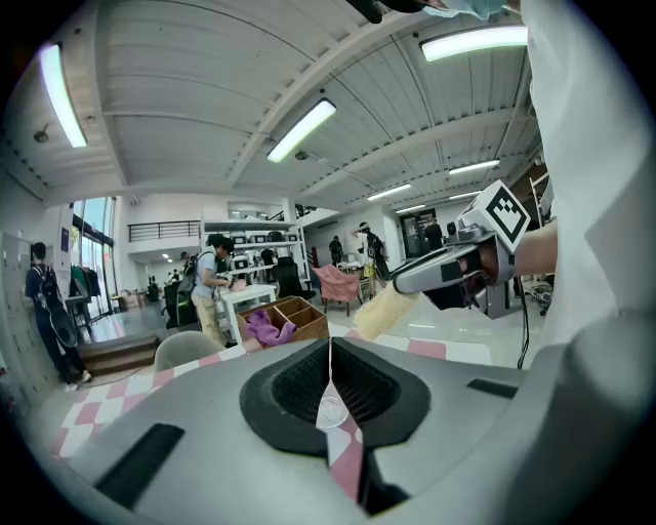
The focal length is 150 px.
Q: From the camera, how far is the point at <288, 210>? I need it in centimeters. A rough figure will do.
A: 360 cm
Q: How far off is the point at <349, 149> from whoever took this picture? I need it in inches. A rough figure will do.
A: 95 in
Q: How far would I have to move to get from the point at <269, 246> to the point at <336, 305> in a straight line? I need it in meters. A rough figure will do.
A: 1.80 m
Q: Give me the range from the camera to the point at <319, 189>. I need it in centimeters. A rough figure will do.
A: 352 cm
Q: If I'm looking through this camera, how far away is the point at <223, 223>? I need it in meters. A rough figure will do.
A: 2.20 m
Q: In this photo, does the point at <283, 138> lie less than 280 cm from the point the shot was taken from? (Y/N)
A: Y
